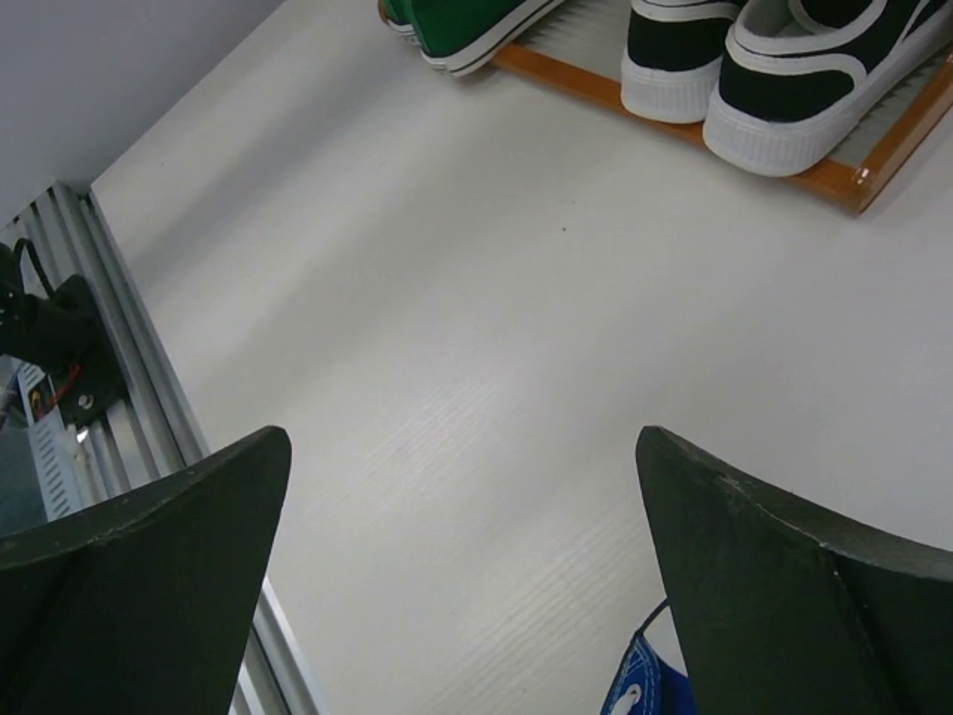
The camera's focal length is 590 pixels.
Determine whether the gripper is lined up with the green shoe at column 462, row 33 to a tolerance of 1.1 in. Return a boolean.
False
Left/right offset of the black canvas shoe at column 809, row 66 with respect to the end effector? A rough figure will do.
7 in right
Tell me the distance from the camera to the black canvas shoe at column 809, row 66. A rough figure will do.
12 in
